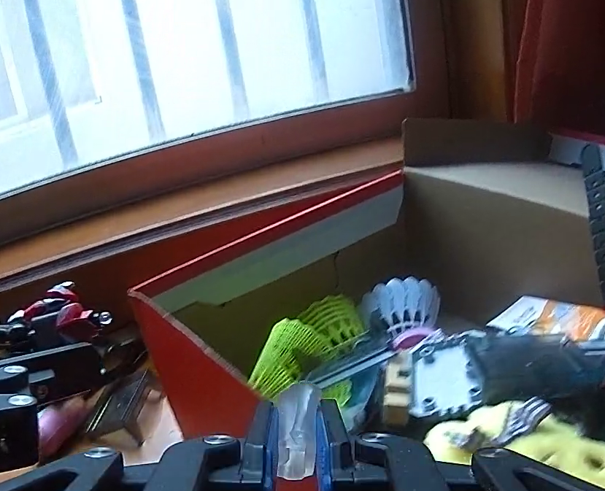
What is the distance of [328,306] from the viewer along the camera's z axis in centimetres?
38.4

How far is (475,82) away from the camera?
0.597 m

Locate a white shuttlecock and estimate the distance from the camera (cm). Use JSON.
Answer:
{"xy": [404, 306], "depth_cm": 38.7}

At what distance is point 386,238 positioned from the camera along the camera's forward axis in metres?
0.434

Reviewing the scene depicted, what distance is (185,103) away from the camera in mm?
682

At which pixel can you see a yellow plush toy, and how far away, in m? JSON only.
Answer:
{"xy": [568, 452], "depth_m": 0.169}

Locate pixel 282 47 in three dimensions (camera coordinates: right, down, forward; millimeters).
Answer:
(-27, -267, 700)

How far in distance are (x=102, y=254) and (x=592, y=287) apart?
39.2 cm

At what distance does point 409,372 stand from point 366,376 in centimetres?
2.7

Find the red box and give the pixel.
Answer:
(211, 354)

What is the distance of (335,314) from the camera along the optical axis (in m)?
0.381

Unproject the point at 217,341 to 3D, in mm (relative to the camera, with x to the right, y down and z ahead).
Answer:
(-57, 64, 357)

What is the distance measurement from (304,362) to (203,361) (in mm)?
93

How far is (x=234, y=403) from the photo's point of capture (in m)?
0.237

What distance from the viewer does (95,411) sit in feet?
1.267

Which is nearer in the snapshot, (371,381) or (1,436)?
(1,436)

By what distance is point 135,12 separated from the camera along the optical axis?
0.617m

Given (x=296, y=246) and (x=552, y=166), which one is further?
(x=552, y=166)

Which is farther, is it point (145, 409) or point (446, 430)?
point (145, 409)

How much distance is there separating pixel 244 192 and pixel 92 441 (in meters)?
0.267
